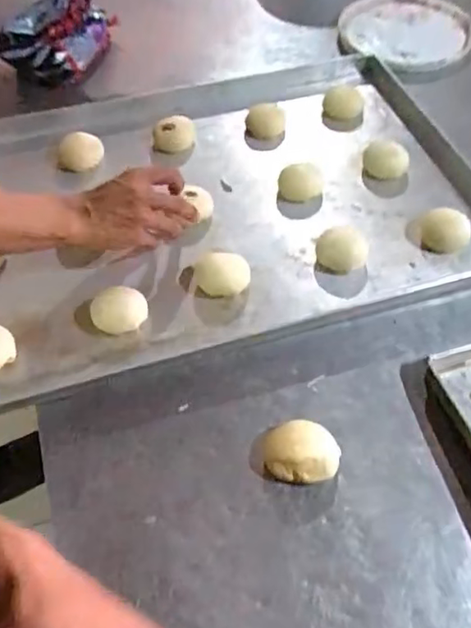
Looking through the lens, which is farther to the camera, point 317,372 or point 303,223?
point 303,223

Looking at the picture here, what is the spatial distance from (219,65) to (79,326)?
59.1 centimetres

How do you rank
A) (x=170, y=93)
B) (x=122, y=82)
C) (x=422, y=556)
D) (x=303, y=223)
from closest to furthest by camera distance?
(x=422, y=556), (x=303, y=223), (x=170, y=93), (x=122, y=82)

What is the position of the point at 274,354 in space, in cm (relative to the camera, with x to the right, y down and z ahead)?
(4.2, 4.3, 61.5)

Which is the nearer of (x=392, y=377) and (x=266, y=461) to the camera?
(x=266, y=461)

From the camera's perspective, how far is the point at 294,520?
0.517 meters

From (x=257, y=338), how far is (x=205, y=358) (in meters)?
0.060

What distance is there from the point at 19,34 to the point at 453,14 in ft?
2.406

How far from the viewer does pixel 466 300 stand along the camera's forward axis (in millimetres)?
669

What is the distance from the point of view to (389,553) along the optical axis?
1.642 ft

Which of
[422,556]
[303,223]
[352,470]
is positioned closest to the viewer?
[422,556]

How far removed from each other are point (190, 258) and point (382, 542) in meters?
0.388

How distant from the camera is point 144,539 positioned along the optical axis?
0.512 metres

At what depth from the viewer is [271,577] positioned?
48.8 cm

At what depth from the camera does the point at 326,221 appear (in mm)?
730

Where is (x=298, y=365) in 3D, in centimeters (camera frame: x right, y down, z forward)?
(6.7, 5.5, 61.0)

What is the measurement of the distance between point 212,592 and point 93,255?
15.83 inches

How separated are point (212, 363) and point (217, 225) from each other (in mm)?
222

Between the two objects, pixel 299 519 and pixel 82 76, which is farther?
pixel 82 76

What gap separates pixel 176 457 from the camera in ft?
1.825

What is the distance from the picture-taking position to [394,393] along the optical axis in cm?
59.7

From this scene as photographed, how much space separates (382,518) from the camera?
0.521m

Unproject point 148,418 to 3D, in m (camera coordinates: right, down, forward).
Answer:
(-0.088, 0.106, 0.576)
